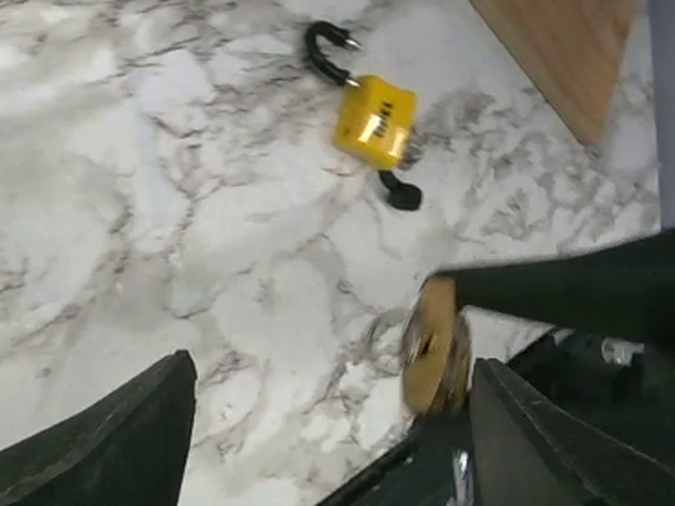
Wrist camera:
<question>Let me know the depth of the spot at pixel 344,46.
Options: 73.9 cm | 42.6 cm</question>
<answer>42.6 cm</answer>
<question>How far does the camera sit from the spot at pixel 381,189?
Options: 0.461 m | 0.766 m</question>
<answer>0.461 m</answer>
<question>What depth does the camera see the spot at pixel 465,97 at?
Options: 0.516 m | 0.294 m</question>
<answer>0.516 m</answer>
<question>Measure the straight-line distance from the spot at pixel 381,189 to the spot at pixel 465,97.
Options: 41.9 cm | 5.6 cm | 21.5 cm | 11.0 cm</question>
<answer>11.0 cm</answer>
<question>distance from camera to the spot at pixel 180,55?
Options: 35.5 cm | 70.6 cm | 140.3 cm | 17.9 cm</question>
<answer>35.5 cm</answer>
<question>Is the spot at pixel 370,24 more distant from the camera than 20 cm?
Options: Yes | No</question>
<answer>Yes</answer>
